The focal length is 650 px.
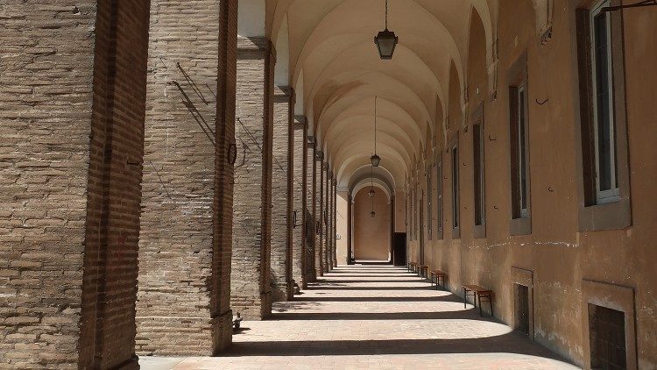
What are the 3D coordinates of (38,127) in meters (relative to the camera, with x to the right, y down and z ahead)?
(-2.20, -0.43, 4.92)

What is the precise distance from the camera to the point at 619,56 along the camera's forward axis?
237 inches

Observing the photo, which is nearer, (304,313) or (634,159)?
(634,159)

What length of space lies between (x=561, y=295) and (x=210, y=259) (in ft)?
14.3

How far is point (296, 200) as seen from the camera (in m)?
18.8

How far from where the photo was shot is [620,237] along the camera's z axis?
5.99 metres

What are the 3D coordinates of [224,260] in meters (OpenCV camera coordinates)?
(-1.40, 1.03, 8.80)

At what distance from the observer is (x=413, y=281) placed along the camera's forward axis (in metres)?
24.3

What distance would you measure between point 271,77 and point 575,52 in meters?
6.67

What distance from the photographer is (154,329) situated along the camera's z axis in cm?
804

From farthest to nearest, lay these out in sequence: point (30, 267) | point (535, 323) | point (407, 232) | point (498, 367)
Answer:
point (407, 232), point (535, 323), point (498, 367), point (30, 267)

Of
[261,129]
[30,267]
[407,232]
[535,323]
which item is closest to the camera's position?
[30,267]

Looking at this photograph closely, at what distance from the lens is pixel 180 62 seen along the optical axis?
8.61 m

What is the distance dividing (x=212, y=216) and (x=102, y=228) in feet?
10.1

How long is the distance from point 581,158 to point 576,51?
1188 mm

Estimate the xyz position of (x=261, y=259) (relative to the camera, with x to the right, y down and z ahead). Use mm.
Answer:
(-1207, 1333, 11719)

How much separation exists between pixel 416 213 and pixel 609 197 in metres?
24.6

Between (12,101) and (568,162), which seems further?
(568,162)

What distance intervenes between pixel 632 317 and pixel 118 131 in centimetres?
467

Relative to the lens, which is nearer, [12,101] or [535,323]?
[12,101]

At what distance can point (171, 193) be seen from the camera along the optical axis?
27.3ft

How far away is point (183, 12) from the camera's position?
8.70m

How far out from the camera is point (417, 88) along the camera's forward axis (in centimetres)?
2236
